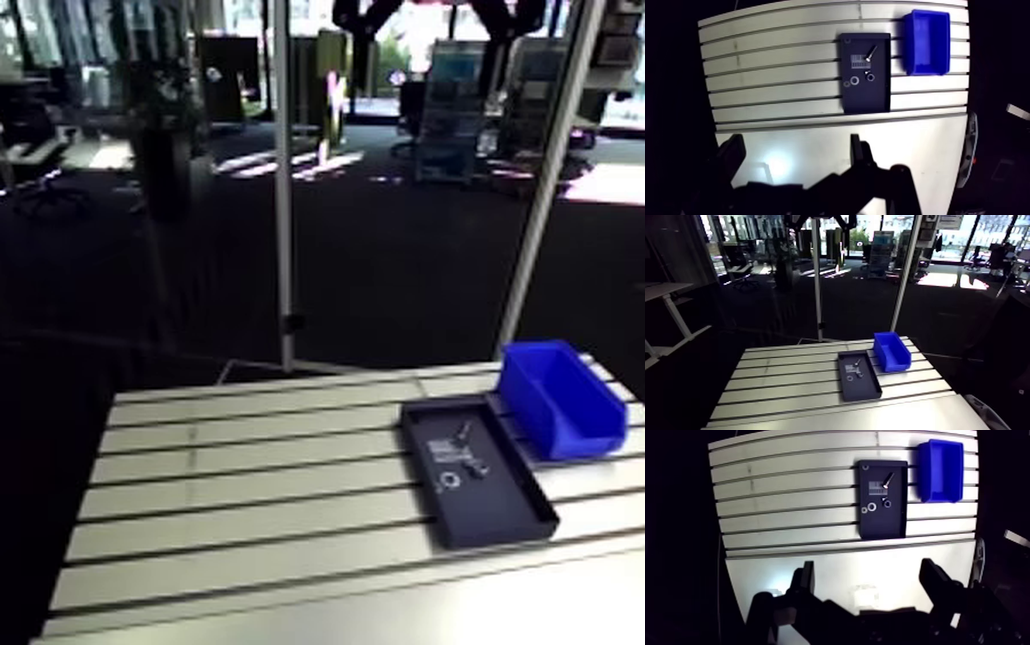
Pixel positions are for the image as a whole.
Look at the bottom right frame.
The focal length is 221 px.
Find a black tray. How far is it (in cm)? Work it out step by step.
Position in the image: (883, 524)
Endpoints: (856, 500), (907, 500)
Apparent size = 907 − 856 = 51 px
Actual size ≈ 13.8 cm
Distance from the camera = focal length × actual size ÷ apparent size = 221 × 13.8 ÷ 51 = 59.8 cm
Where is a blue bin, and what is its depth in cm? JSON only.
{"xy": [940, 471], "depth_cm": 54.4}
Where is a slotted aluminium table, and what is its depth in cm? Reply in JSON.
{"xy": [788, 498], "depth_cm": 57.4}
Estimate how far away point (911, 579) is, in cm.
64.1
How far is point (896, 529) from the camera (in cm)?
59.5
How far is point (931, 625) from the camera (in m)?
0.081
